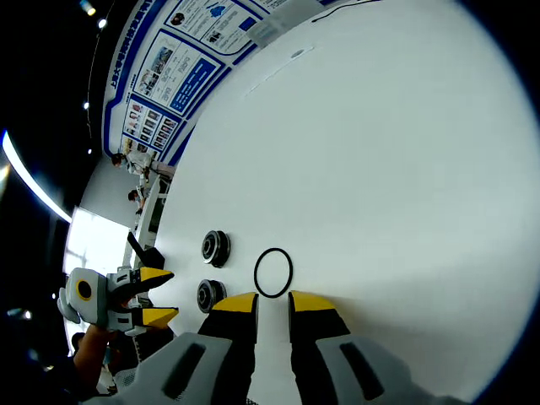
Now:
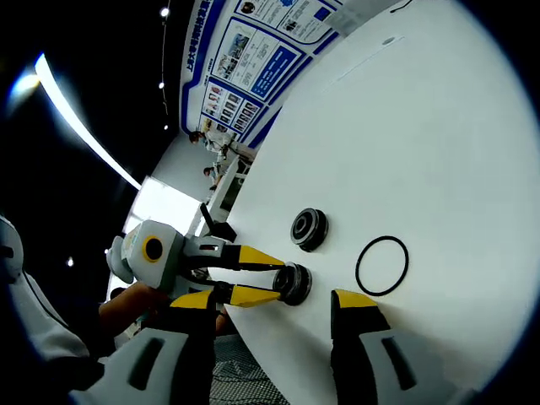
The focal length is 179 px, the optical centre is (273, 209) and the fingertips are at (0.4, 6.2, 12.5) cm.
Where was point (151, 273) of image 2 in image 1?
[89, 310]
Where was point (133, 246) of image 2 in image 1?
[70, 290]
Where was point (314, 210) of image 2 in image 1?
[215, 232]
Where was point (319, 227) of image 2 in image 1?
[222, 246]
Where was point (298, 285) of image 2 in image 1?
[214, 298]
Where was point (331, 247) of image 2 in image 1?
[235, 261]
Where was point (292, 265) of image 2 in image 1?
[206, 282]
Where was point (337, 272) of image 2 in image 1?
[241, 282]
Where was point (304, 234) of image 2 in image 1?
[210, 253]
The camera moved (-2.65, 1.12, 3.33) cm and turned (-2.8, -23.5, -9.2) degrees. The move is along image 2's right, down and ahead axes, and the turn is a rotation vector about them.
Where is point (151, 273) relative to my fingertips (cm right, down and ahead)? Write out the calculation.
Match in image 1: (89, 310)
Lens distortion: too large to triangulate
Estimated depth ≈ 14.3 cm
Right of the camera ≈ -12.5 cm
Down from the camera ≈ 6.6 cm
From the fingertips = (right, down, depth) − fingertips = (-12.5, 6.6, 14.3) − (0.4, 6.2, 12.5) = (-12.9, 0.4, 1.8) cm
Would the fingertips close on that exact spot? no
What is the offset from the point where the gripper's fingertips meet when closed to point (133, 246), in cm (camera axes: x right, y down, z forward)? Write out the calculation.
Match in image 1: (70, 290)
Lens distortion: too large to triangulate
Estimated depth ≈ 13.3 cm
Right of the camera ≈ -13.8 cm
Down from the camera ≈ 3.7 cm
From the fingertips = (right, down, depth) − fingertips = (-13.8, 3.7, 13.3) − (0.4, 6.2, 12.5) = (-14.2, -2.5, 0.8) cm
Would the fingertips close on that exact spot? no
